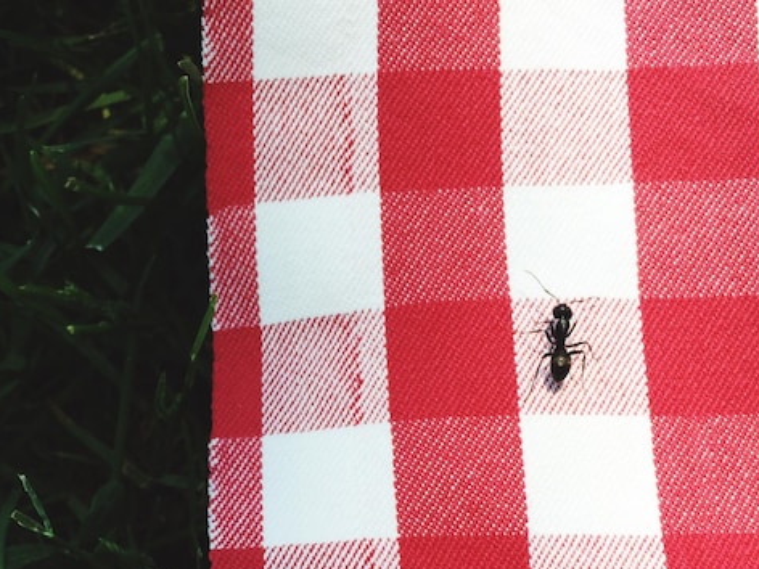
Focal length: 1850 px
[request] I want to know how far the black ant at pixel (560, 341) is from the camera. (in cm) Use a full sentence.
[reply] The depth of the black ant at pixel (560, 341) is 24.2 cm.
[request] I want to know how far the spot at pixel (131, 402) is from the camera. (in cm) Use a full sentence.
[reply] Relative to the camera, the spot at pixel (131, 402) sits at a depth of 27.4 cm.
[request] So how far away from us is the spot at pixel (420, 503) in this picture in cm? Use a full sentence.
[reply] Along the camera's viewing axis, the spot at pixel (420, 503) is 24.3 cm out.
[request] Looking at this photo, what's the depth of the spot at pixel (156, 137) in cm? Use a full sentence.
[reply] The spot at pixel (156, 137) lies at roughly 27.7 cm from the camera.
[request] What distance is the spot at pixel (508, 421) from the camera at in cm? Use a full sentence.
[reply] Seen from the camera, the spot at pixel (508, 421) lies at a depth of 24.3 cm.
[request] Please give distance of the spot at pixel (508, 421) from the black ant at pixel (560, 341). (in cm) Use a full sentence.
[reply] The straight-line distance between the spot at pixel (508, 421) and the black ant at pixel (560, 341) is 1.2 cm.
